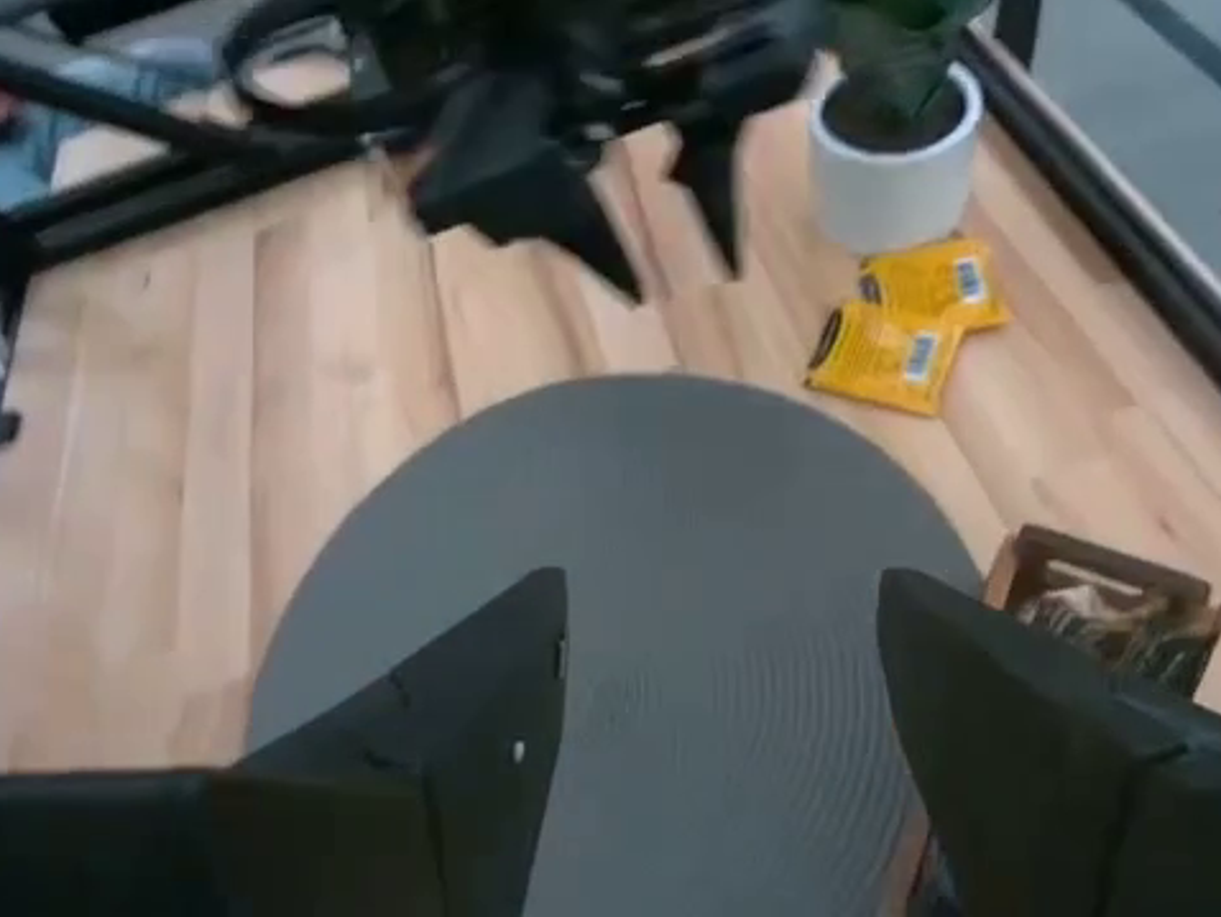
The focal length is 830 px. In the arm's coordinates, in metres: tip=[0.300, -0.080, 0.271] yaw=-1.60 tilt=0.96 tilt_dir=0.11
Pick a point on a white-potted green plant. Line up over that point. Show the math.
White-potted green plant: at (900, 128)
Where the gripper would land: (819, 879)
Offset right in the picture ≈ 0.087 m
Offset up in the picture ≈ 0.362 m
Picture right, in the arm's axes = (cos(yaw), sin(yaw)) = (cos(-1.60), sin(-1.60)) = (-0.029, -1.000)
Picture up, in the arm's axes = (-sin(yaw), cos(yaw)) = (1.000, -0.029)
Move = offset right · picture right + offset up · picture up = 0.087 · (-0.029, -1.000) + 0.362 · (1.000, -0.029) = (0.359, -0.097) m
New position = tip + move = (0.300, -0.080) + (0.359, -0.097) = (0.659, -0.177) m
Distance to move = √(0.359² + (-0.097)²) = 0.372 m
Lined up to begin with (within 0.02 m)? 0.372 ≥ 0.02, so no
